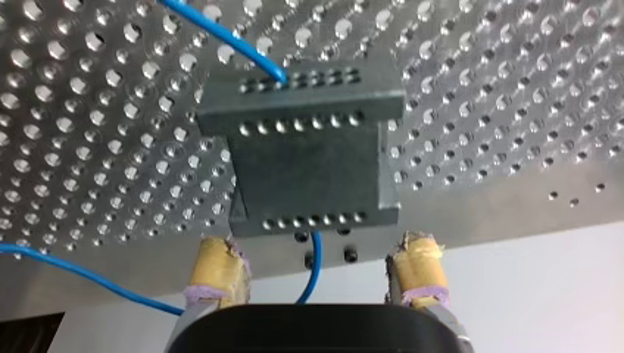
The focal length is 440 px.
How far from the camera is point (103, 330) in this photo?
0.916 meters

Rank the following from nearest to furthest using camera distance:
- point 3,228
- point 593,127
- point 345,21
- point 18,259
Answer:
point 345,21
point 593,127
point 3,228
point 18,259

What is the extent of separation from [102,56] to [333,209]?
0.167 meters

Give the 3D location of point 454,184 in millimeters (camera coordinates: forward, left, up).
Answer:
(278, -88, 3)

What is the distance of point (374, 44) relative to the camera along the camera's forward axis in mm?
219

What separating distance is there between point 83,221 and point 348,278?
56.7cm

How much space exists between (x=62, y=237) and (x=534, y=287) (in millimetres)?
702

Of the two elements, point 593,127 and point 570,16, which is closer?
point 570,16

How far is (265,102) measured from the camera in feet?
0.275

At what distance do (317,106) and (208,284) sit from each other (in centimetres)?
5.8

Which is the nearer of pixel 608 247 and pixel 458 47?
pixel 458 47

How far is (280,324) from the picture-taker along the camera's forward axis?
84 millimetres

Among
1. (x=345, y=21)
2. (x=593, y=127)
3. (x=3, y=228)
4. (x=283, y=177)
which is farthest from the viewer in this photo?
(x=3, y=228)

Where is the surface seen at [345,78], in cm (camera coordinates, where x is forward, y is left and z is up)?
(8.8, -0.6, 2.2)

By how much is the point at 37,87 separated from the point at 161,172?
76 mm

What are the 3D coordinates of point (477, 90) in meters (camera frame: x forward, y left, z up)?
(0.237, -0.087, 0.052)

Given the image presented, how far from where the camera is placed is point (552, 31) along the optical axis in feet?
0.712

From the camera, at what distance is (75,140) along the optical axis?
250mm

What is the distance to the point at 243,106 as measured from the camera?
0.273 feet

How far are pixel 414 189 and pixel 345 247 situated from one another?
67 mm

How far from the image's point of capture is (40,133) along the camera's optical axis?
246mm

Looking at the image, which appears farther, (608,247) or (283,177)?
(608,247)

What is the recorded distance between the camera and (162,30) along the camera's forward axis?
0.211m
